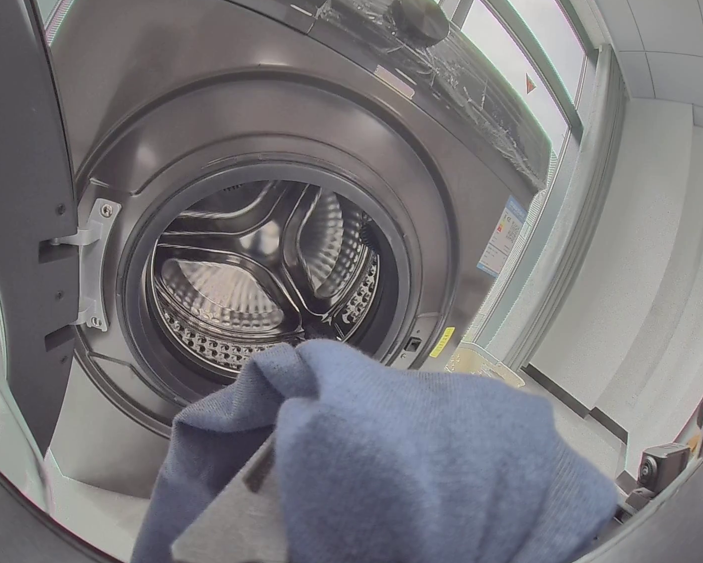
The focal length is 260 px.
1. Guess how far the surface at x=409, y=182 is from the lens. I need it in centimeters.
25.7
2. Guess how far the surface at x=423, y=75 is from the lens. I need it in centimeters.
19.8
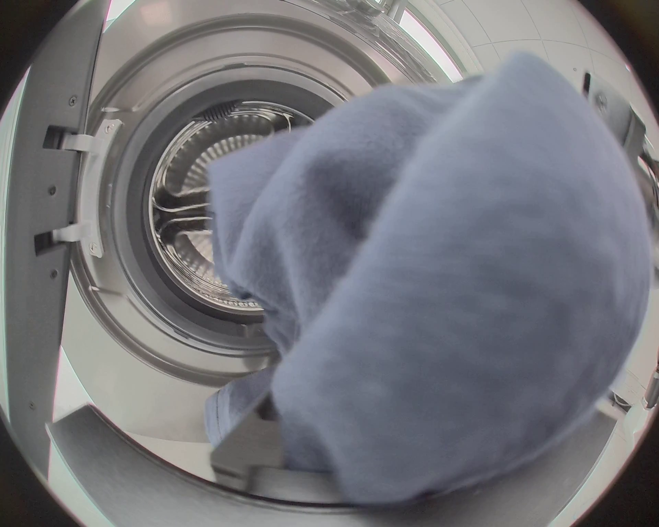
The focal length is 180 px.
3. Guess how far the surface at x=223, y=135 is from the lens. I need it in centimeters.
33.2
4. Guess how far the surface at x=171, y=206 is from the lens. I need it in centimeters.
32.6
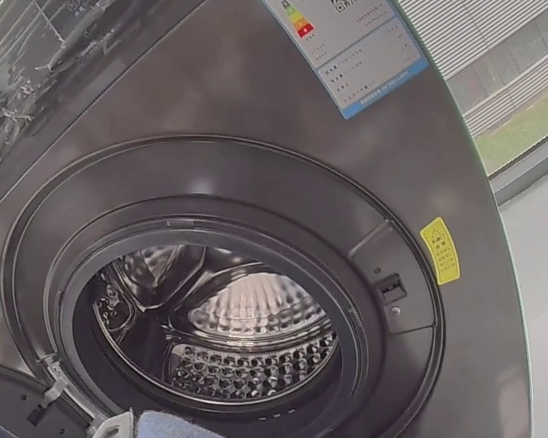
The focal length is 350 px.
5. Guess how far the surface at x=399, y=108 is from the lens. I need it in centimeters.
23.8
6. Guess how far the surface at x=188, y=243 is from the lens. I need it in centimeters.
28.0
